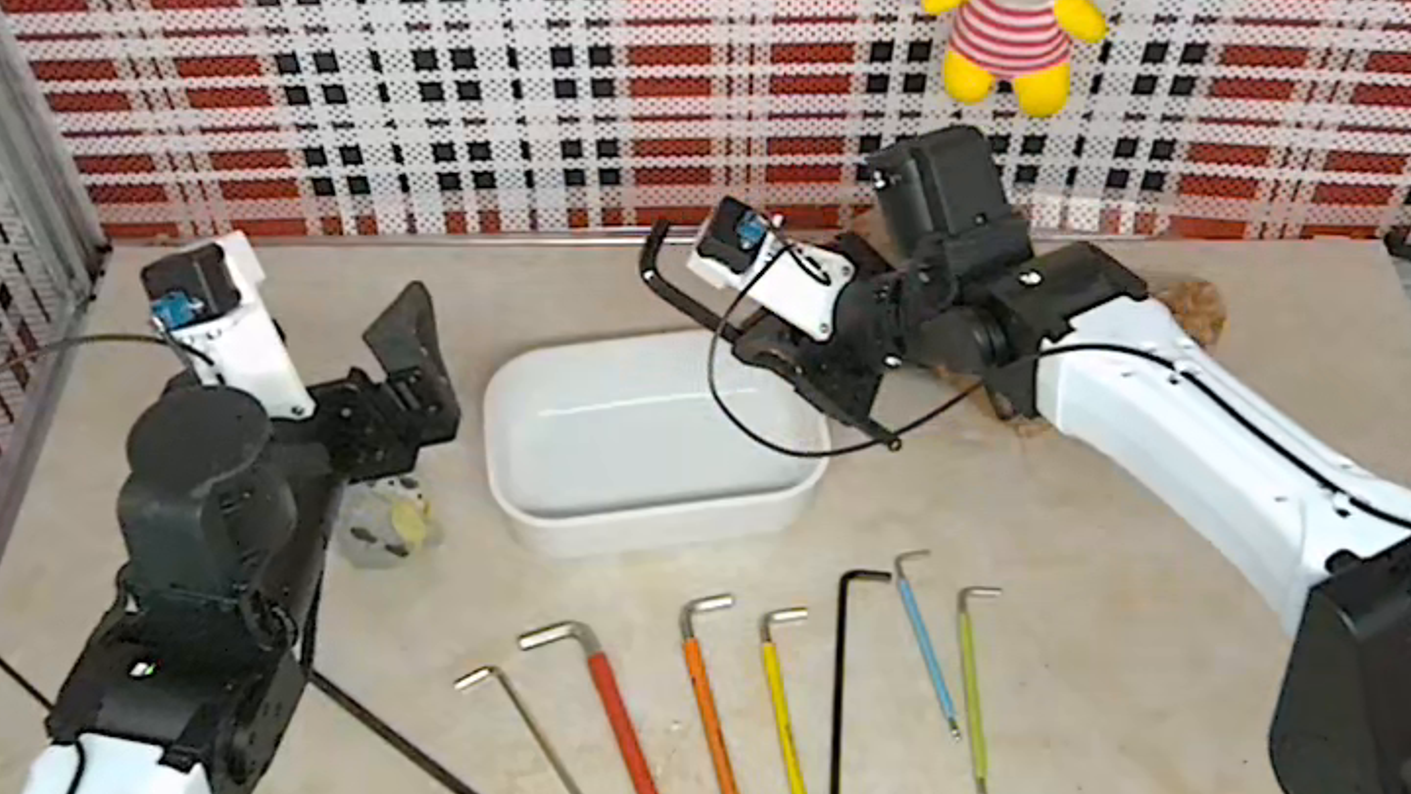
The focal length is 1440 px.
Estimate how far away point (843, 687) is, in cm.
97.5
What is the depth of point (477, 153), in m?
1.236
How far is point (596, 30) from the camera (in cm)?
113.3
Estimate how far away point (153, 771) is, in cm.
54.2
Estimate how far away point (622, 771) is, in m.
0.940
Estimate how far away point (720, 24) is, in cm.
113.1
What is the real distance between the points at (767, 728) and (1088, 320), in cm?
40.8
